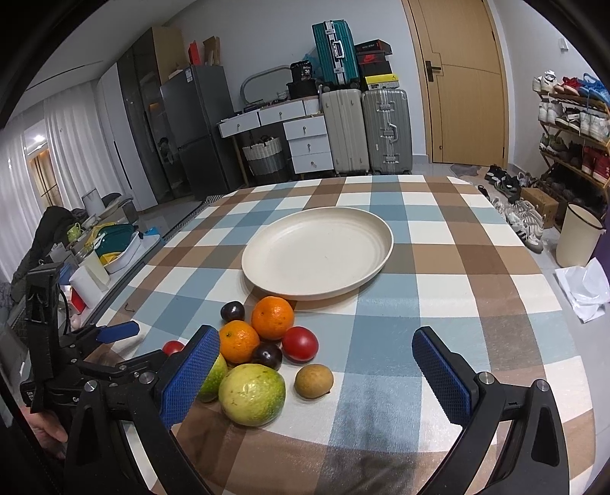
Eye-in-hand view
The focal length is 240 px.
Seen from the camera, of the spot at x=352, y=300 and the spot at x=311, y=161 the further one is the spot at x=311, y=161.
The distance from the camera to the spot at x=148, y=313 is 11.0 inches.
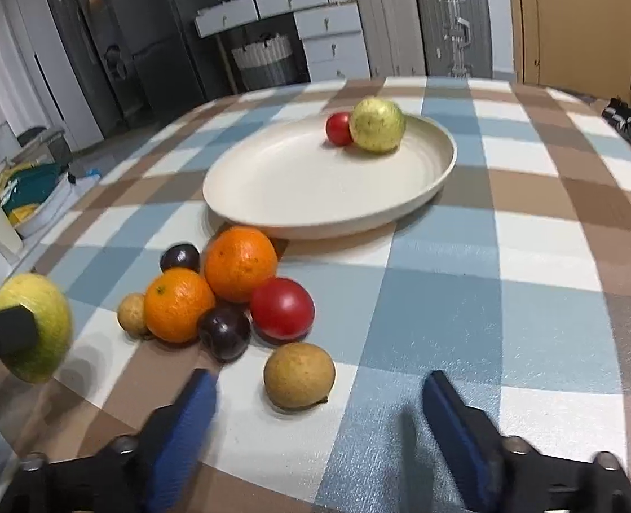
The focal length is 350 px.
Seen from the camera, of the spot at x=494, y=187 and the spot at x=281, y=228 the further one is the spot at x=494, y=187.
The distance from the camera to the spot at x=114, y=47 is 77.5 inches.
